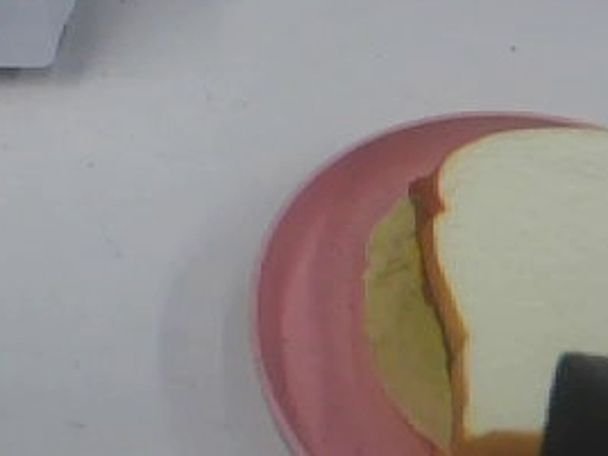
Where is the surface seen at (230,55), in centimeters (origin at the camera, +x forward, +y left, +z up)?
(56.2, 3.7, 8.6)

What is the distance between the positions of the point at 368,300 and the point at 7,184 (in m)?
0.176

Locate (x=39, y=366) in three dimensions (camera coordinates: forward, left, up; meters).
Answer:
(0.444, 0.104, -0.054)

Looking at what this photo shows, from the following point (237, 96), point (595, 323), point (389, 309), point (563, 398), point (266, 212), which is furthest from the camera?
point (237, 96)

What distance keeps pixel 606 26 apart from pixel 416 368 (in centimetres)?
24.6

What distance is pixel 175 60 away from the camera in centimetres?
55.9

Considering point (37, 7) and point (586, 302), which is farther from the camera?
point (37, 7)

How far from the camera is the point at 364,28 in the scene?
1.887 ft

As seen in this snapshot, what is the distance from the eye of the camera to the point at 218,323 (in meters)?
0.457

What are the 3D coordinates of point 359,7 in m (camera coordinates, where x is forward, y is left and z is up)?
(0.586, -0.029, 0.115)

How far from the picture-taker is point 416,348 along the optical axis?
1.393 feet

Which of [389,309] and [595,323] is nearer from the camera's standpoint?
[595,323]

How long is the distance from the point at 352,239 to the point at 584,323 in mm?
108

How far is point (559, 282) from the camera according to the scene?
411 mm

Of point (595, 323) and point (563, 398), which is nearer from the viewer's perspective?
point (563, 398)

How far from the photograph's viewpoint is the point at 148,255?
479 mm

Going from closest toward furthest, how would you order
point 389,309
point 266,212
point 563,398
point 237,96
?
1. point 563,398
2. point 389,309
3. point 266,212
4. point 237,96

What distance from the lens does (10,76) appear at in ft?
1.811

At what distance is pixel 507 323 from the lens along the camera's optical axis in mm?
399

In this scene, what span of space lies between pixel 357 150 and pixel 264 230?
0.053 meters

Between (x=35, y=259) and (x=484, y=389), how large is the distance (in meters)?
0.201

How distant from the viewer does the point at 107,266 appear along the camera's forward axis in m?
0.475

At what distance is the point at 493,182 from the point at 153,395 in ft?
0.503
